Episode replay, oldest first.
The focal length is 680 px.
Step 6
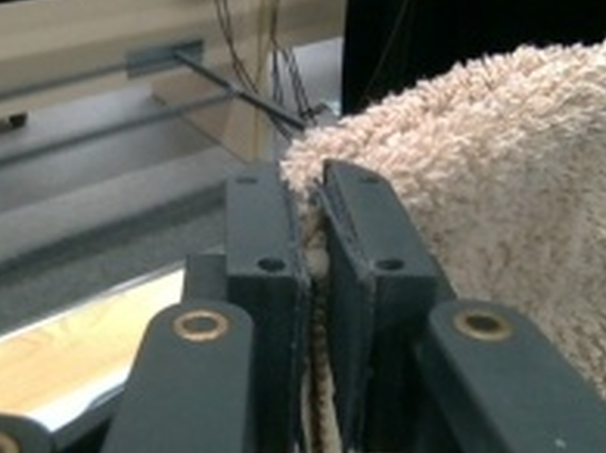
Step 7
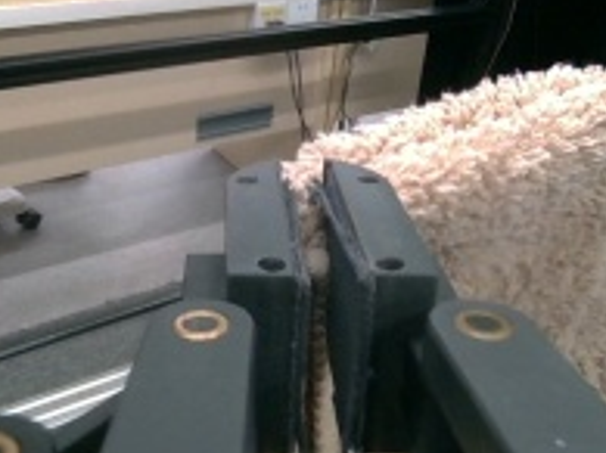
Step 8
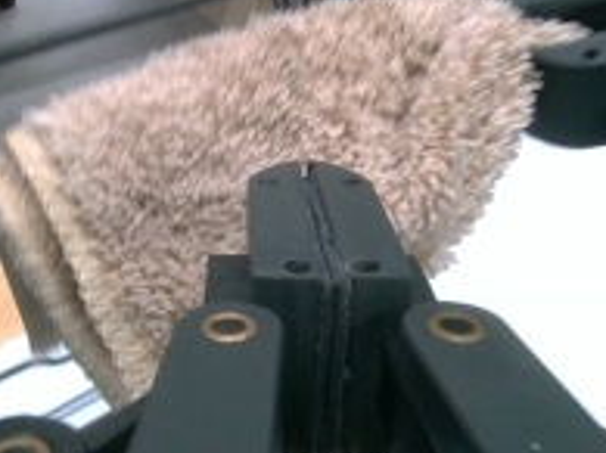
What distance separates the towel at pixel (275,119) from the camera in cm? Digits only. 13.5
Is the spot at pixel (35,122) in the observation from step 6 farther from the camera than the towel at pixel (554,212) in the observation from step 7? yep
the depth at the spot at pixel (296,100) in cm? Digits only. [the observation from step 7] 171.8
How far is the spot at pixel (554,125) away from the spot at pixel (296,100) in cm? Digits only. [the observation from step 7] 161.0
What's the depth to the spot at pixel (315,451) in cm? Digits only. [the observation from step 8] 8.6
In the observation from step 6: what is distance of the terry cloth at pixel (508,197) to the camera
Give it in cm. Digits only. 13.4
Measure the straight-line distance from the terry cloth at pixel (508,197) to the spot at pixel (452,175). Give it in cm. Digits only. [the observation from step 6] 2.1
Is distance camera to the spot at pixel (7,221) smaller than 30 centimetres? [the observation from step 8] yep
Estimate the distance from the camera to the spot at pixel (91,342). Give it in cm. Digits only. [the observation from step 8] 11.0
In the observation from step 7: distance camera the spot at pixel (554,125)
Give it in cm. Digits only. 13.8
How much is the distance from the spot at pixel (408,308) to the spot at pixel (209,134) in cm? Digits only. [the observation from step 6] 203.1
